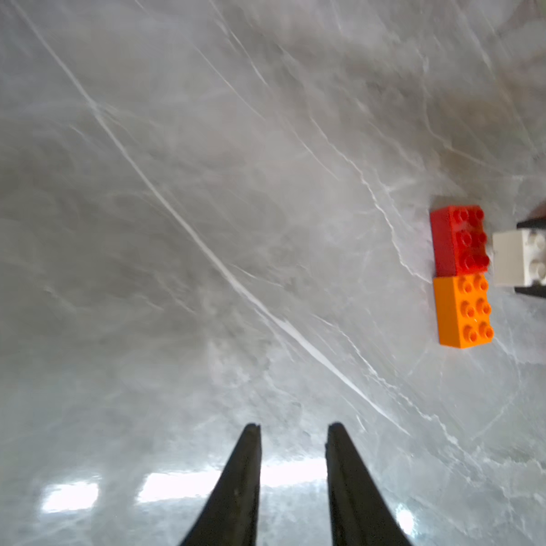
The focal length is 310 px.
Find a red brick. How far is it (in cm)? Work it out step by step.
Location: (459, 239)
Endpoints: (456, 206), (463, 274)
Size in the image = √((463 − 456)² + (274 − 206)²) = 68 px
Actual size ≈ 4.6 cm
Depth = focal length × actual size / size in the image = 310 × 4.6 / 68 = 21.0 cm
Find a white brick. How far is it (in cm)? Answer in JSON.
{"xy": [528, 259], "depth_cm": 18.1}
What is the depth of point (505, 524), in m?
0.25
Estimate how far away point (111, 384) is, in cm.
15.2
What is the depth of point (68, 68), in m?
0.15
